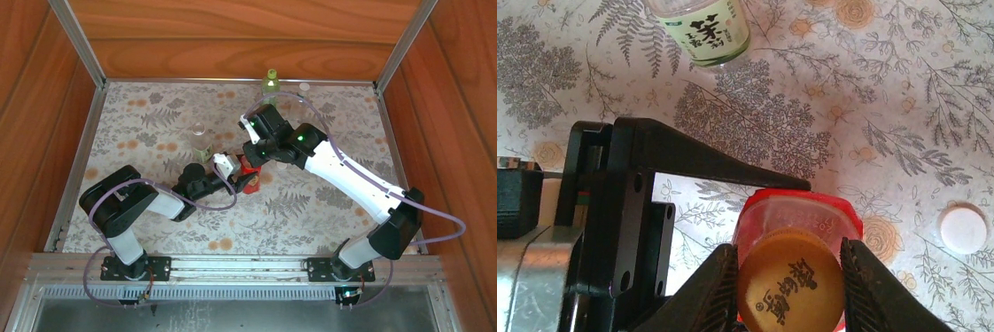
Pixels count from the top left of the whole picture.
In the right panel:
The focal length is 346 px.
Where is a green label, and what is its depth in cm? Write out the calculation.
Position in the image: (707, 32)
Edge pixels: (679, 45), (745, 17)
Size in pixels = √((745 - 679)² + (45 - 17)²) = 72 px
Real size ≈ 5.5 cm
Distance = focal length · real size / size in pixels = 346 · 5.5 / 72 = 26.4 cm
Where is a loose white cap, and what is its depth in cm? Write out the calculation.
Position in the image: (963, 227)
Edge pixels: (939, 233), (986, 223)
Size in pixels = √((986 - 939)² + (233 - 223)²) = 48 px
Real size ≈ 4.1 cm
Distance = focal length · real size / size in pixels = 346 · 4.1 / 48 = 29.6 cm
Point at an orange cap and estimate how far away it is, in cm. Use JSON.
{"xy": [789, 286], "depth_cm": 8.8}
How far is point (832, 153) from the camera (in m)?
0.320
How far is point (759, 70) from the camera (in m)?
0.336
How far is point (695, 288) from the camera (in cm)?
6.7
